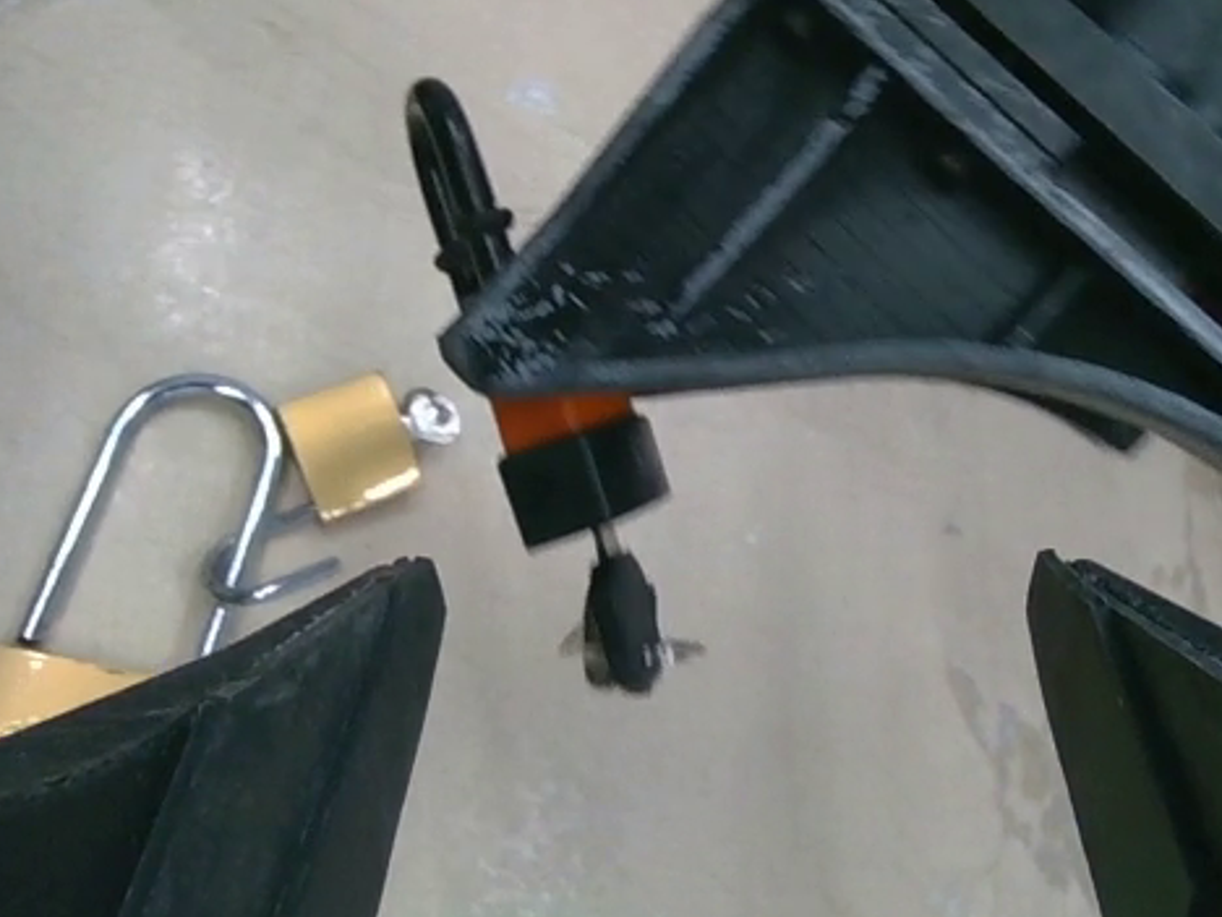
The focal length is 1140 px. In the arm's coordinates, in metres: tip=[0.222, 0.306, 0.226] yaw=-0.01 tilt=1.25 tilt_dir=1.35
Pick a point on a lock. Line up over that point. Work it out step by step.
Lock: at (27, 683)
Where the gripper would land: (315, 743)
Gap right in the picture ≈ -0.071 m
Gap up in the picture ≈ 0.008 m
Picture right, in the arm's axes = (cos(yaw), sin(yaw)) = (cos(-0.01), sin(-0.01)) = (1.000, -0.010)
Picture up, in the arm's axes = (-sin(yaw), cos(yaw)) = (0.010, 1.000)
Move = gap right × picture right + gap up × picture up = -0.071 × (1.000, -0.010) + 0.008 × (0.010, 1.000) = (-0.071, 0.009) m
Target = tip + move = (0.222, 0.306) + (-0.071, 0.009) = (0.151, 0.315) m
Length of the move = √((-0.071)² + 0.009²) = 0.072 m
Lined up before moving (within 0.02 m)? 0.072 ≥ 0.02, so no
